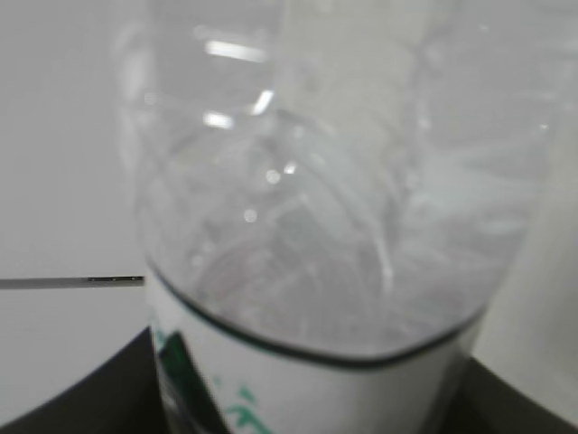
closest to cam between the spot at (88, 223) and the spot at (535, 316)? Reply in plain English. Answer: That would be the spot at (535, 316).
Please compare the spot at (532, 388) and the spot at (63, 36) and say which is nearer to the camera. Reply in plain English. Answer: Going with the spot at (532, 388).
Of the two, the spot at (26, 17) and the spot at (66, 261), which is closest to the camera? Reply in plain English. Answer: The spot at (26, 17), by the look of it.
how far away is the spot at (66, 23) from the camera in this shot
In inches, please. Reply in plain English. Answer: About 11.5 in.
Calculate the distance from the spot at (535, 316) to the spot at (88, 223). In inches, please. Reply in plain English. Answer: Approximately 12.0 in.
